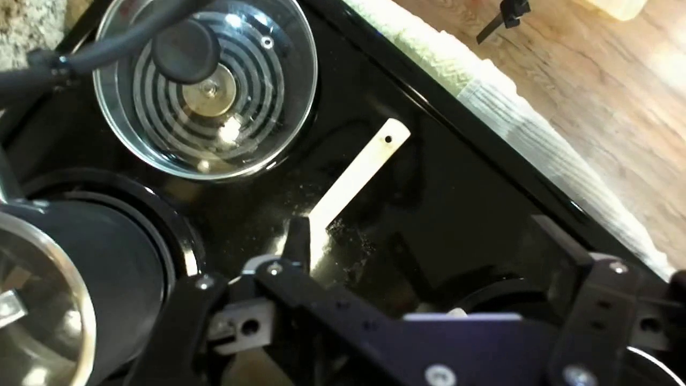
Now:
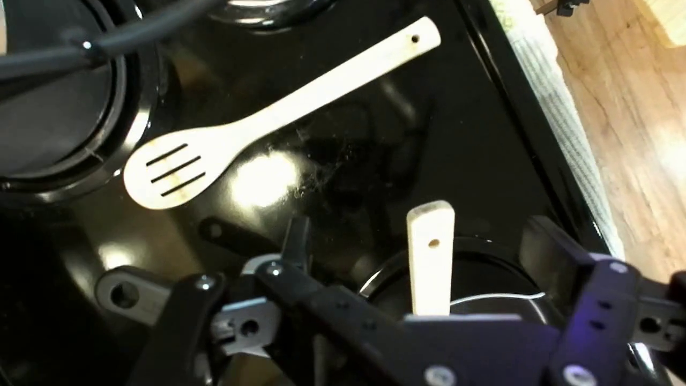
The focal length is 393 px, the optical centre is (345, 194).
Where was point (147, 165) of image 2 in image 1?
hidden
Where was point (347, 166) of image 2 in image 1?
[371, 260]
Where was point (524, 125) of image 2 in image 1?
[508, 171]
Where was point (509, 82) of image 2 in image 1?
[481, 142]
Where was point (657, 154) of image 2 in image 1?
[663, 81]
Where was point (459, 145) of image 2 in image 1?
[459, 207]
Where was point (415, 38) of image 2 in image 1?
[388, 139]
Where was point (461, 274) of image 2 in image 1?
hidden
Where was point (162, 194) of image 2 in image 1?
hidden
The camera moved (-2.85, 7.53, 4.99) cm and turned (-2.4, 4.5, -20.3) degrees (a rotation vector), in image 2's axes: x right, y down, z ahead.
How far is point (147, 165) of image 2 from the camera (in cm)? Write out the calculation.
In image 1: hidden, so can't triangulate
Depth ≈ 33.9 cm
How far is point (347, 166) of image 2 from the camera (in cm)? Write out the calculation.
In image 1: (371, 260)
Lens distortion: small
With the camera's turn undone = (371, 260) rotated by (2.4, -4.5, 20.3) degrees = (319, 243)
Parallax in y = 243 − 166 = 77 px
Pixels from centre = 243 − 194 = 49 px
Depth = (focal length × move down − pixels from centre × move ahead) / parallax = (393 × 7.53 − 49 × 4.99) / 77 = (2959.29 − 244.51) / 77 = 2714.78 / 77 = 35.3 cm
